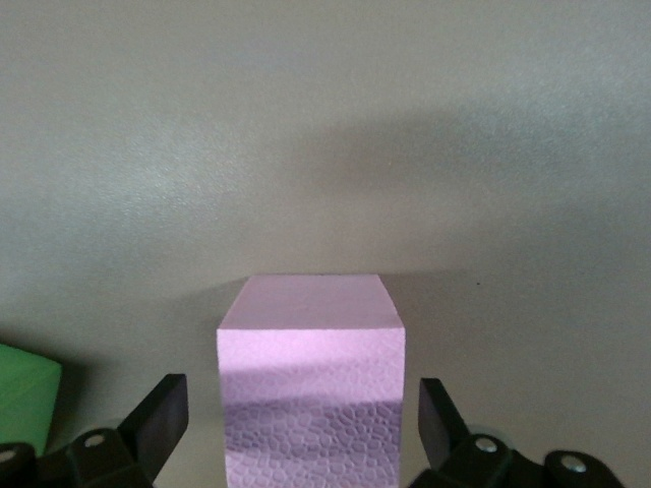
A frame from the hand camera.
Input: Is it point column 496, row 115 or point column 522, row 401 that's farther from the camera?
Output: Point column 522, row 401
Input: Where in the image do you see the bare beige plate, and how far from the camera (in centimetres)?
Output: I can't spot any bare beige plate.
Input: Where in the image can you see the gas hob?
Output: I don't see a gas hob.
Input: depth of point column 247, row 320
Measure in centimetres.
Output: Around 12.9 cm
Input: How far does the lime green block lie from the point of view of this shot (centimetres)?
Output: Around 16.9 cm
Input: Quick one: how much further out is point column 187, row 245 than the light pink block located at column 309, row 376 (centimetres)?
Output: Around 5.7 cm
